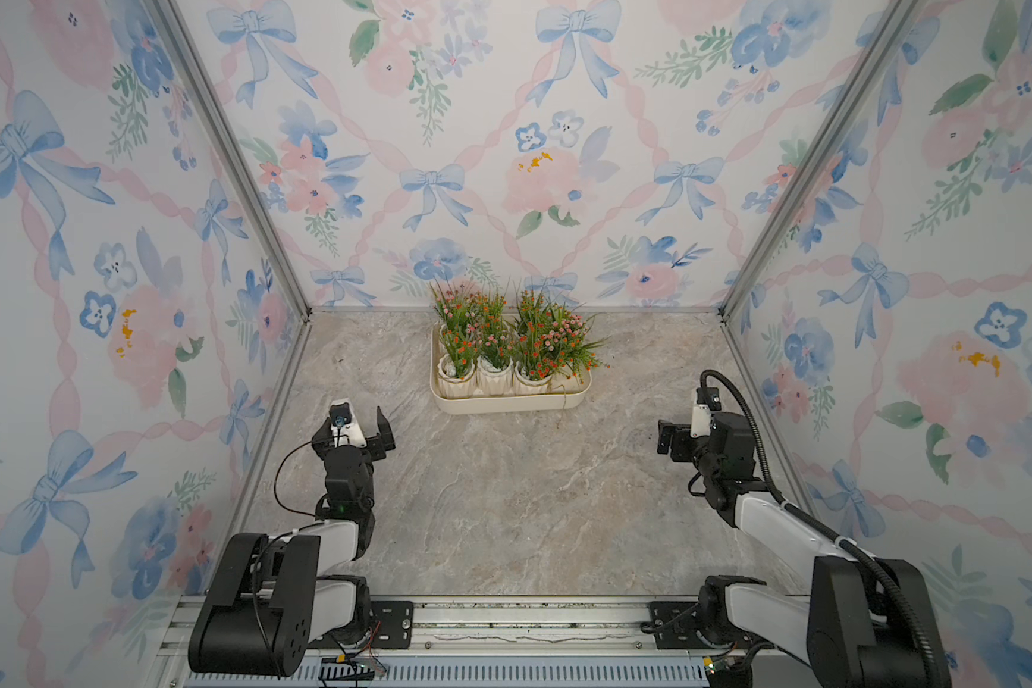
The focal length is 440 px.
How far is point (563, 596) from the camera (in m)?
0.79
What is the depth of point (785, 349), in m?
1.04
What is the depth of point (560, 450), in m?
0.97
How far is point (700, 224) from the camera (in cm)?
106.8
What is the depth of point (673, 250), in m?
1.13
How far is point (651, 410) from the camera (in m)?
1.04
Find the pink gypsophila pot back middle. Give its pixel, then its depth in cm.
(496, 363), 103.1 cm
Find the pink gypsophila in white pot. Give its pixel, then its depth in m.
(455, 308), 1.001 m
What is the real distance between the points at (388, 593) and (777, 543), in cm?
62.2
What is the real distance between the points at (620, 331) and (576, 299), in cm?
15.3
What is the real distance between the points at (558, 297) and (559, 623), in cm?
79.3
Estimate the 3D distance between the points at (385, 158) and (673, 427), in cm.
80.2
